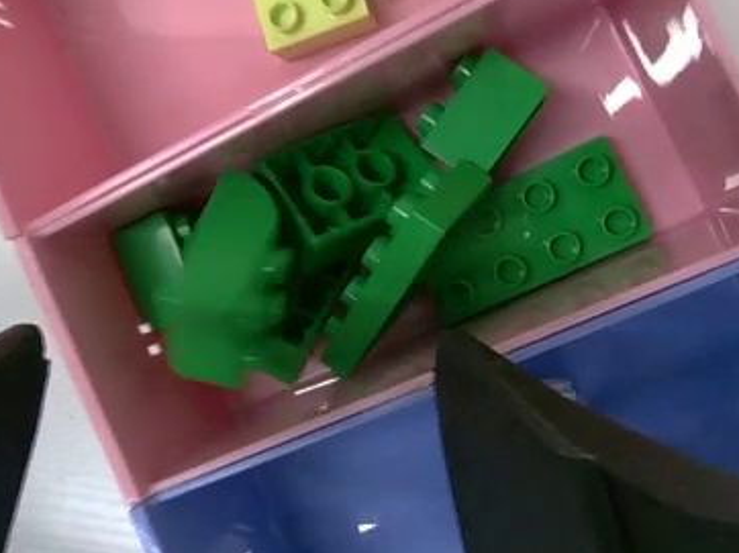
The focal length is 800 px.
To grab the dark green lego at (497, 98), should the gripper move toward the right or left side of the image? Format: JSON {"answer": "right"}
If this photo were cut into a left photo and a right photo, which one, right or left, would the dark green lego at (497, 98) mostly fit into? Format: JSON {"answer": "right"}
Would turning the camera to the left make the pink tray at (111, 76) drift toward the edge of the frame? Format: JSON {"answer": "no"}
